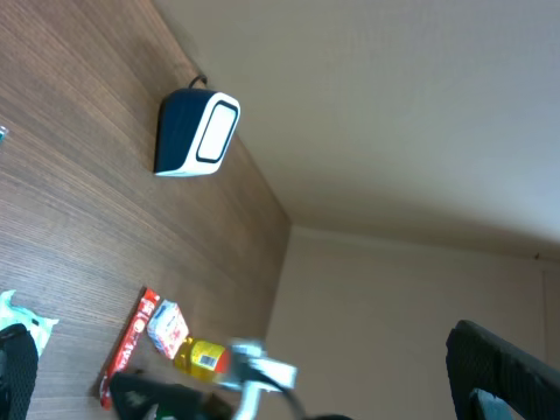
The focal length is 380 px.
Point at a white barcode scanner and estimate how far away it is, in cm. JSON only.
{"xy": [198, 112], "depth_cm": 46.4}
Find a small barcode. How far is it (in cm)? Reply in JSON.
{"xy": [209, 361], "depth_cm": 60.7}
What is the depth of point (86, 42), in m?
0.39
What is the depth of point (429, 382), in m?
0.90
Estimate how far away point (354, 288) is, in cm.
103.9
